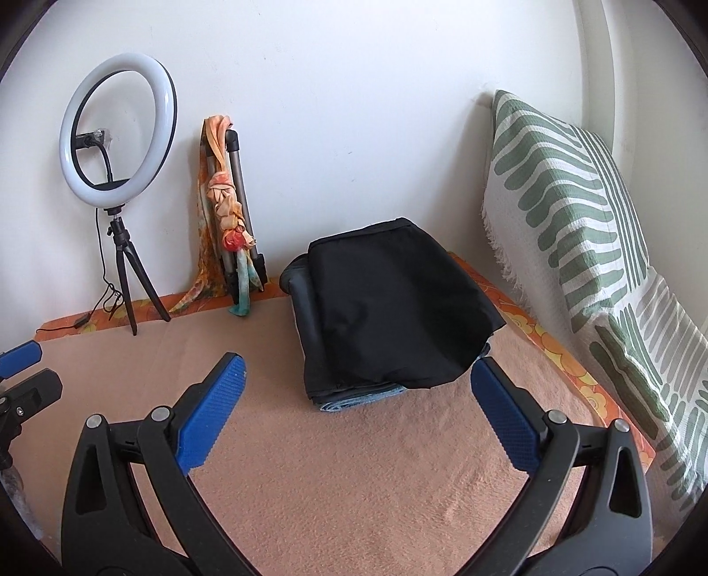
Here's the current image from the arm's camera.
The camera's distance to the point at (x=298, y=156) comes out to 17.5 inches.
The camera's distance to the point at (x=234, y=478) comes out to 8.1 inches.
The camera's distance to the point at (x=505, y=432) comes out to 2.8 inches.
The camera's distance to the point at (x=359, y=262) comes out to 14.4 inches.
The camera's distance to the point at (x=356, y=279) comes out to 13.4 inches.
